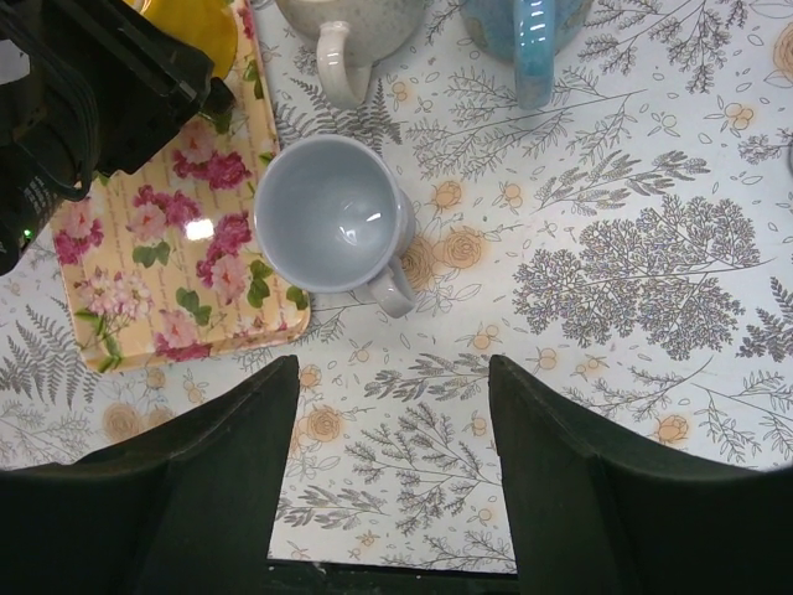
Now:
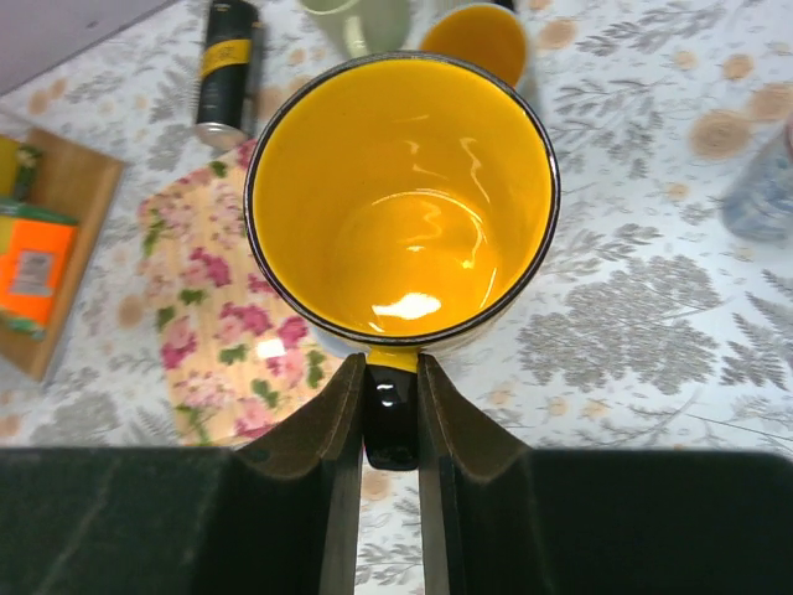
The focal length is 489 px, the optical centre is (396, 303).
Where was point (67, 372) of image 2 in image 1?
out of view
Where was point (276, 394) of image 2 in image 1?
[208, 309]
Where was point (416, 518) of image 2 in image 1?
[370, 464]
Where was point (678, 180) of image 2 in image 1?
[747, 100]
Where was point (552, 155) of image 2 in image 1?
moved
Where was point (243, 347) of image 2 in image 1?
[164, 246]
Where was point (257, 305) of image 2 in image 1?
[184, 195]
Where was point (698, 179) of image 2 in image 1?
[772, 102]
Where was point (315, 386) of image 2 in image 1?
[257, 304]
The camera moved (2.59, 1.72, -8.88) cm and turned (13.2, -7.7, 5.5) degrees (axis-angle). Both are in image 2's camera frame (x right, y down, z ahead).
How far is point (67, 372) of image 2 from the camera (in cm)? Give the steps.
Same point in image 1: out of view, so can't triangulate
Depth ≈ 59.2 cm
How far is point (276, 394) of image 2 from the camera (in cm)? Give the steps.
Same point in image 1: (208, 309)
Lens distortion: small
With the camera's turn undone = (208, 309) rotated by (-13.2, 7.7, -5.5) degrees = (282, 436)
Parallax in y = 436 - 394 = 42 px
Pixels from centre = 436 - 303 = 133 px
Depth = (focal length * move down - pixels from centre * move ahead) / parallax = (489 * 1.72 - 133 * (-8.88)) / 42 = (841.08 - (-1181.04)) / 42 = 2022.12 / 42 = 48.1 cm
